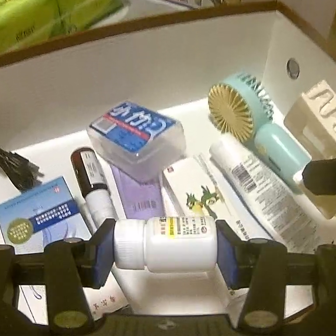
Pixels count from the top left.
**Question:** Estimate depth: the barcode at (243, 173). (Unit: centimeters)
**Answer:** 27.9cm.

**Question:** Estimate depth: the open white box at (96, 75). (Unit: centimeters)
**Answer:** 28.3cm.

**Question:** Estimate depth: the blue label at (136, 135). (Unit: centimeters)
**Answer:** 26.9cm.

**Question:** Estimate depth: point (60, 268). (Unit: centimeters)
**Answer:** 8.7cm.

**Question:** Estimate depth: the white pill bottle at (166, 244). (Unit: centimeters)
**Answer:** 13.5cm.

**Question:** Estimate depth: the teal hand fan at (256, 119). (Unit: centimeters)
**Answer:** 28.5cm.

